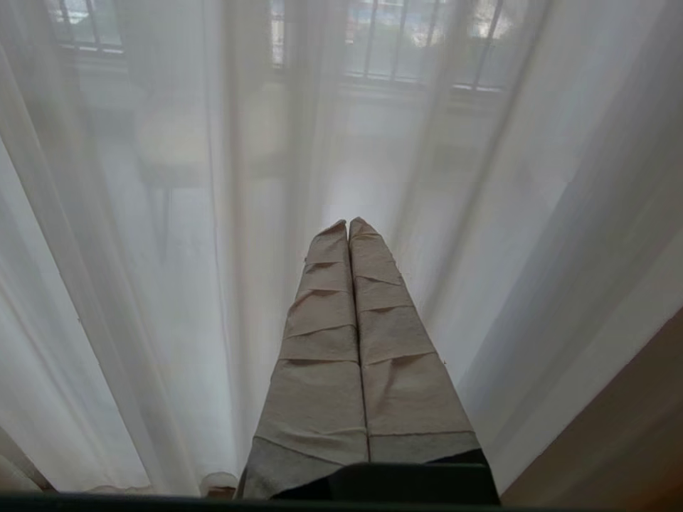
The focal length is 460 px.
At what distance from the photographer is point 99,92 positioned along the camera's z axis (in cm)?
48.4

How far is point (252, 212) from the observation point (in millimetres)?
597

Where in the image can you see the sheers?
(65, 249)

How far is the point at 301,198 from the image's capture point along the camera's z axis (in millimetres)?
589

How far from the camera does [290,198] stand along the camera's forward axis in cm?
58.8
